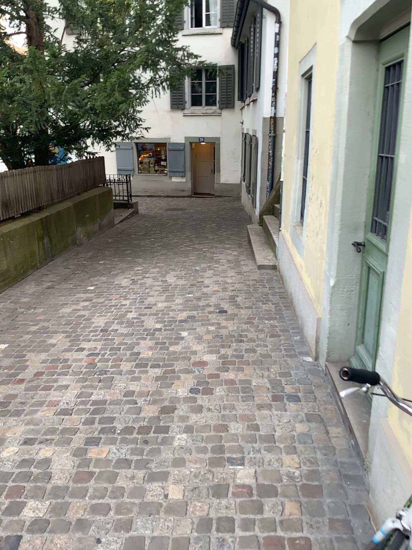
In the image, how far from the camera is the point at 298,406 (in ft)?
9.15

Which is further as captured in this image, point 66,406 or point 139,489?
point 66,406

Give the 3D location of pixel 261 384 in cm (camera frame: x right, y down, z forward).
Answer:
(38, 78, 307)

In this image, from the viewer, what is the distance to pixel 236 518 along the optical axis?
1953 millimetres

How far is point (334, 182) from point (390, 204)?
0.64 m

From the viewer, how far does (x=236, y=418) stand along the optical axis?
269 centimetres

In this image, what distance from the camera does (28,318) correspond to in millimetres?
4645

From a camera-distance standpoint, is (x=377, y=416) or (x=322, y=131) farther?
(x=322, y=131)

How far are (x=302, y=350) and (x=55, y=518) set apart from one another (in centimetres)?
216

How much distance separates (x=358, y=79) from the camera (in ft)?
8.41

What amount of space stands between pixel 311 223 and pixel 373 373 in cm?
260

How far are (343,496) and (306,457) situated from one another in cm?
30

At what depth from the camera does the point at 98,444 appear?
251 centimetres

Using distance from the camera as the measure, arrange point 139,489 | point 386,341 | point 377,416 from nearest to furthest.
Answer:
1. point 377,416
2. point 386,341
3. point 139,489

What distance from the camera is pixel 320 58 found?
10.3 feet

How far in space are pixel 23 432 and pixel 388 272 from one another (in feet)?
7.18

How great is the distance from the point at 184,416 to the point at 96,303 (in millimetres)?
2533

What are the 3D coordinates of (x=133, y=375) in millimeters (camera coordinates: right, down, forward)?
(-520, 771, 3285)

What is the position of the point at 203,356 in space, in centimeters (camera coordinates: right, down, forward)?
(-1, 68, 355)

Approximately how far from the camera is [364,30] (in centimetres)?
241

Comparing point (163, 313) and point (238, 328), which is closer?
point (238, 328)

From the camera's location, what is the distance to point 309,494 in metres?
2.06

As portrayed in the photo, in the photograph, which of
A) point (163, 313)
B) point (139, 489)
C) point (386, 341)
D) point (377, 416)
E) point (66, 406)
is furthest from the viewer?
point (163, 313)
